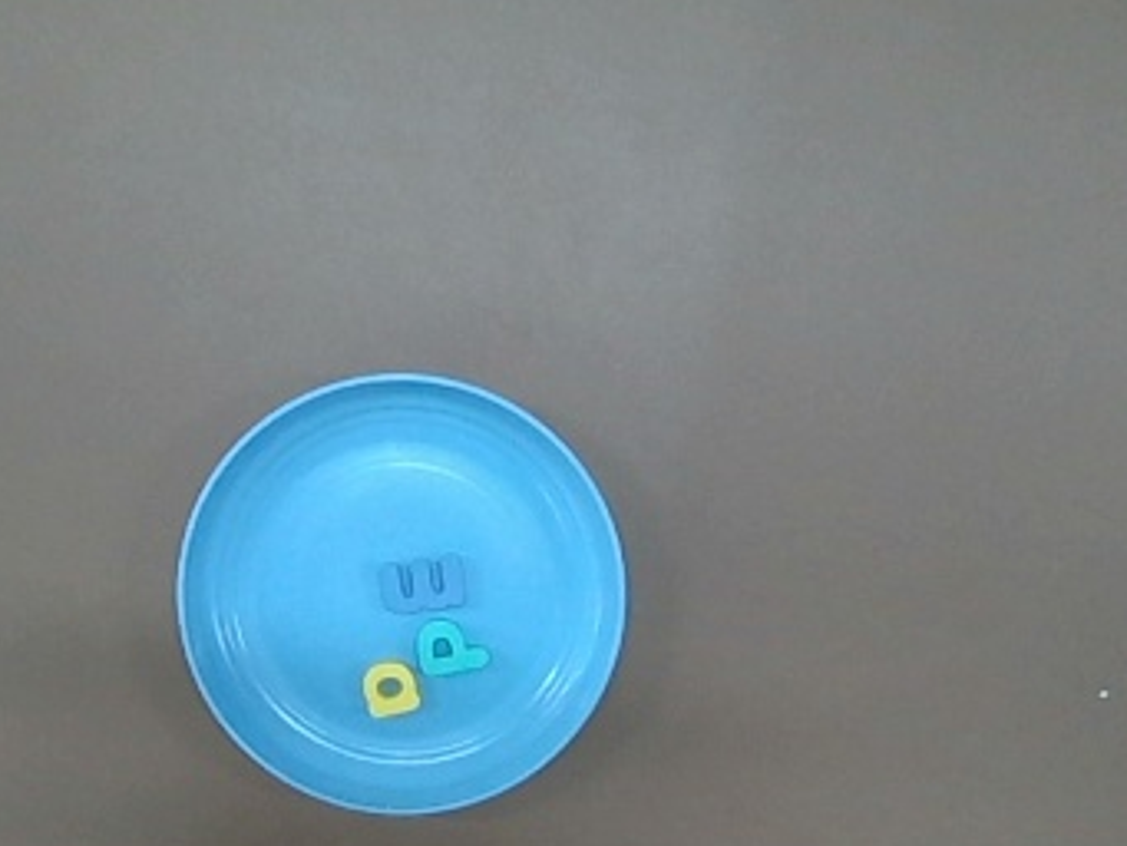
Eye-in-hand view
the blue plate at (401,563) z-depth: 58.6 cm
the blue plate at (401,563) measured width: 19.8 cm
